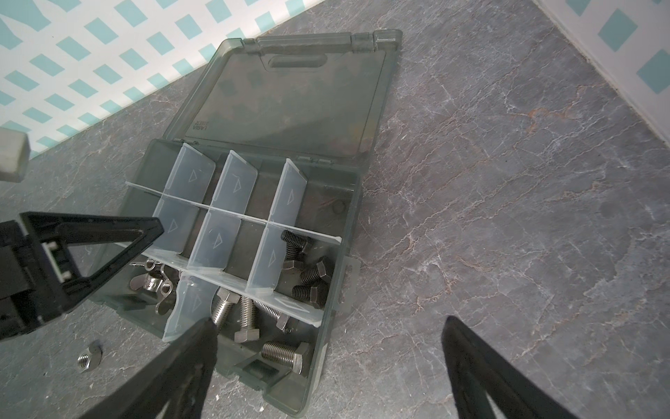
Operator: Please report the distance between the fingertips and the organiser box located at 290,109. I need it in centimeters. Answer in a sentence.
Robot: The separation between the fingertips and the organiser box located at 290,109 measures 29.7 centimeters.
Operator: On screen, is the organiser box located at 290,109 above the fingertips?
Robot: Yes.
